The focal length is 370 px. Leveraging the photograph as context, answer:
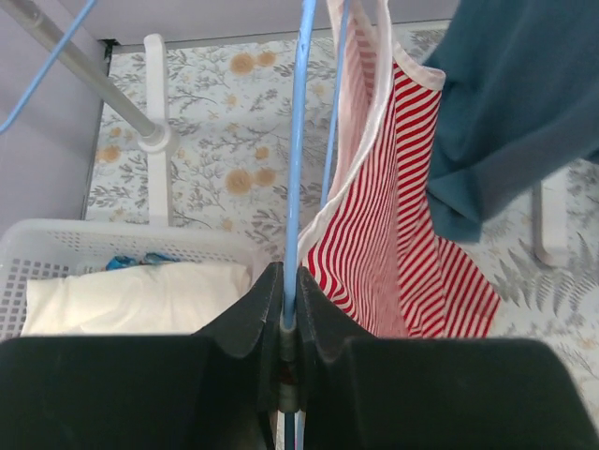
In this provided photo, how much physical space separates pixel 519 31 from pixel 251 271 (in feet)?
1.187

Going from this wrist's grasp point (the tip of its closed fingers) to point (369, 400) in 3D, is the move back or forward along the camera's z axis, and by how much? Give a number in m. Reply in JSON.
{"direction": "back", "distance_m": 0.115}

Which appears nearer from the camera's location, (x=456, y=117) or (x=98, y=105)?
(x=456, y=117)

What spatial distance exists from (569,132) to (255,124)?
40.6 centimetres

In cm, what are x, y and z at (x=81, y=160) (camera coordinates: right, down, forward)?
(-35.7, -11.5, 61.8)

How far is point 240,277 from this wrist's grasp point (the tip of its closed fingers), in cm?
31.6

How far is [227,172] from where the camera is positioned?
55.1 cm

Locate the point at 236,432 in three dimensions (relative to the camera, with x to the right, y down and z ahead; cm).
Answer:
(-0.9, 3.4, 6.0)

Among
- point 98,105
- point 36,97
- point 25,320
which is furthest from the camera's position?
point 98,105

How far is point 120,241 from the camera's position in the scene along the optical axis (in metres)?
0.460

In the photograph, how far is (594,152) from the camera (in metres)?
0.290

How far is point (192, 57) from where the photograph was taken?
0.610m

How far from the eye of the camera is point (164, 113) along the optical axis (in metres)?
0.574

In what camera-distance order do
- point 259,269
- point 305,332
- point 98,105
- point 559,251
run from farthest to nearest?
point 98,105 → point 559,251 → point 259,269 → point 305,332

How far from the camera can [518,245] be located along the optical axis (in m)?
0.469

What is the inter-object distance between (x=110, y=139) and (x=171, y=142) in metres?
0.119

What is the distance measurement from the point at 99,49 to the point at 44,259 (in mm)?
401

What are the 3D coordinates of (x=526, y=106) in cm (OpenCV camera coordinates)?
(21.3, -11.1, 33.0)

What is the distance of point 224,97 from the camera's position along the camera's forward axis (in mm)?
583

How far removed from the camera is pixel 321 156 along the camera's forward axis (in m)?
0.536

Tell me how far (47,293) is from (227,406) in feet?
1.767

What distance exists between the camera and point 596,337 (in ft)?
1.423

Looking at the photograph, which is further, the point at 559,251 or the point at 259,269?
the point at 559,251

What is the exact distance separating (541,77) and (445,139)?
0.184 m

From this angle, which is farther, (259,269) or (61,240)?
(61,240)

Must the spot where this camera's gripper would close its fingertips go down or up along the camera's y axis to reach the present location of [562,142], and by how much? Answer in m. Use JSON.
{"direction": "up", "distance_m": 0.082}

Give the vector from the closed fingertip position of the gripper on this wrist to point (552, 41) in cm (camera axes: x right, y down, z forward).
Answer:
(20.2, -16.2, 13.1)
